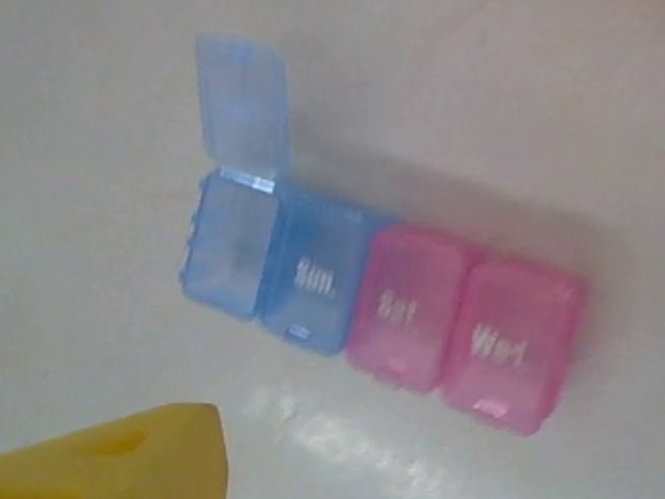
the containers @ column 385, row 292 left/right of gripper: Left.
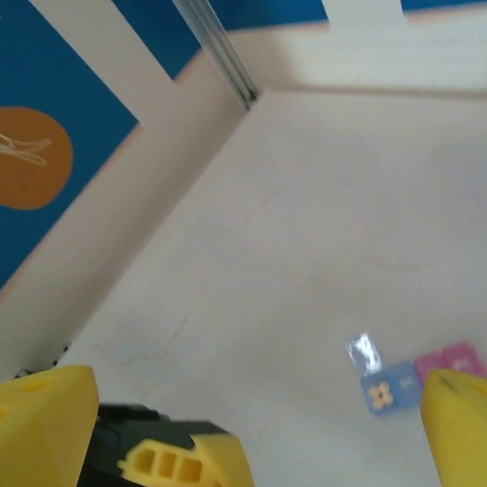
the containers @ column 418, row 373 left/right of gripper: Right.
